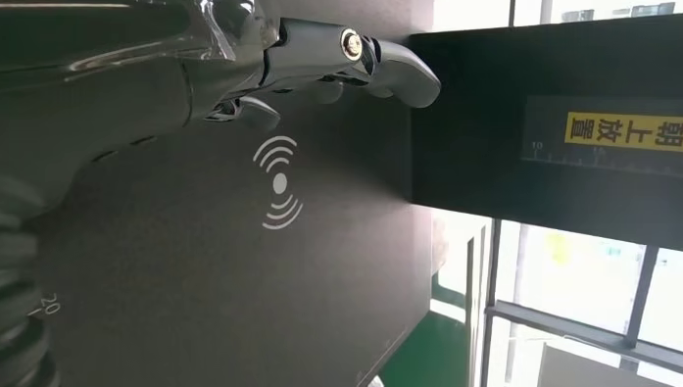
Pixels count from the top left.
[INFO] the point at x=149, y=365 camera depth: 0.186 meters
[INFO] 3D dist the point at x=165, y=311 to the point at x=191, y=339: 0.024 meters
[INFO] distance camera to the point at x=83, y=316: 0.160 meters
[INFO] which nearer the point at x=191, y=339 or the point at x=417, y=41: the point at x=191, y=339
